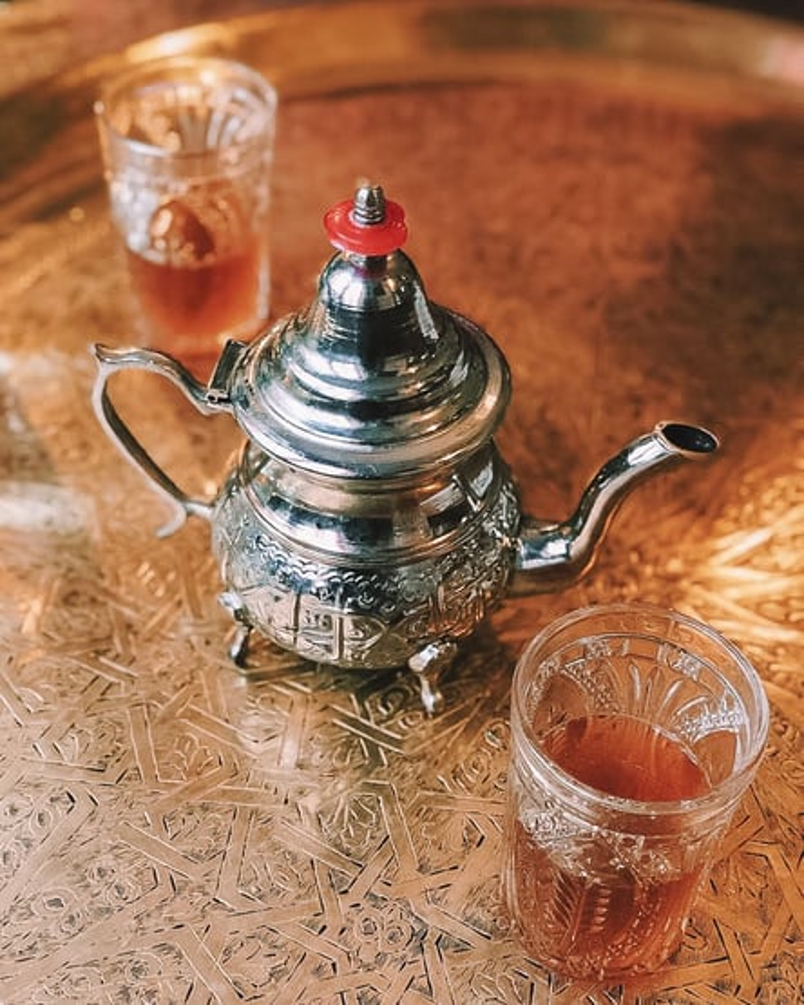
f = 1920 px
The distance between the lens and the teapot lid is 50.1cm.
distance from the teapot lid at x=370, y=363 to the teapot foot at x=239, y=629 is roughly 10.5cm
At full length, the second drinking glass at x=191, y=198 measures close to 10.6cm.
